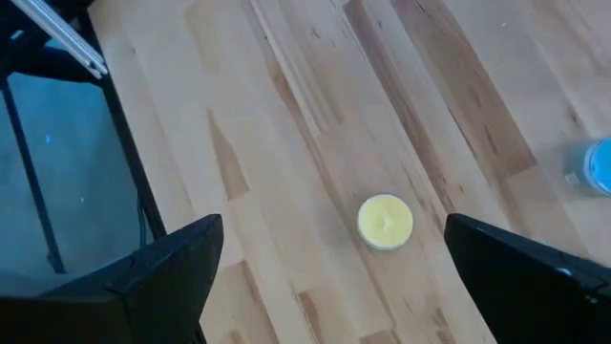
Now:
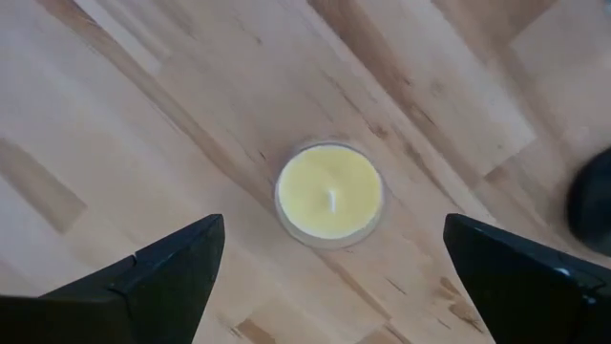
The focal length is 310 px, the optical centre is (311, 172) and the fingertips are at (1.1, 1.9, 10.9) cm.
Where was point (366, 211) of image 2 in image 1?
[400, 236]
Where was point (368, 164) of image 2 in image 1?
[409, 211]
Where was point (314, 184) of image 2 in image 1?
[378, 213]
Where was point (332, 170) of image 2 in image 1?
[390, 208]
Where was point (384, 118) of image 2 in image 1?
[426, 195]
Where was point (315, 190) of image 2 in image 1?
[378, 217]
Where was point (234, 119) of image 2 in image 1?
[346, 171]
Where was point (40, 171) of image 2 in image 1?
[236, 165]
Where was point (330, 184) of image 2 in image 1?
[386, 216]
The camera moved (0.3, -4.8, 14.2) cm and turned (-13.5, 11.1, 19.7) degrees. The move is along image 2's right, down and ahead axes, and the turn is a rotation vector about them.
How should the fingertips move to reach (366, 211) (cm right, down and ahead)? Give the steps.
In image 1: (400, 236)
Lens distortion: small
Corrected for the turn = (400, 236) rotated by (13.5, -11.1, -19.7) degrees = (341, 140)
Disparity in y = 140 - 211 = -71 px
Pixels from centre = 140 - 172 = -32 px
Depth = (focal length × move down - pixels from centre × move ahead) / disparity = (310 × (-4.8) - (-32) × 14.2) / (-71) = (-1488 - (-454.4)) / (-71) = -1033.6 / (-71) = 14.6 cm
Right of the camera = (x - centre x) × depth / focal length = (366 - 311) × 14.6 / 310 = 2.6 cm
Down from the camera = (y - centre y) × depth / focal length = (211 - 172) × 14.6 / 310 = 1.8 cm
From the fingertips = (right, down, depth) - fingertips = (2.6, 1.8, 14.6) - (1.1, 1.9, 10.9) = (1.5, -0.1, 3.7) cm
Between the fingers? no
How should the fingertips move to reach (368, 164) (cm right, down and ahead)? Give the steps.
In image 1: (409, 211)
Lens distortion: small
Corrected for the turn = (409, 211) rotated by (13.5, -11.1, -19.7) degrees = (342, 115)
Disparity in y = 115 - 164 = -49 px
Pixels from centre = 115 - 172 = -57 px
Depth = (focal length × move down - pixels from centre × move ahead) / disparity = (310 × (-4.8) - (-57) × 14.2) / (-49) = (-1488 - (-809.4)) / (-49) = -678.6 / (-49) = 13.8 cm
Right of the camera = (x - centre x) × depth / focal length = (368 - 311) × 13.8 / 310 = 2.5 cm
Down from the camera = (y - centre y) × depth / focal length = (164 - 172) × 13.8 / 310 = -0.4 cm
From the fingertips = (right, down, depth) - fingertips = (2.5, -0.4, 13.8) - (1.1, 1.9, 10.9) = (1.4, -2.3, 2.9) cm
Between the fingers? no
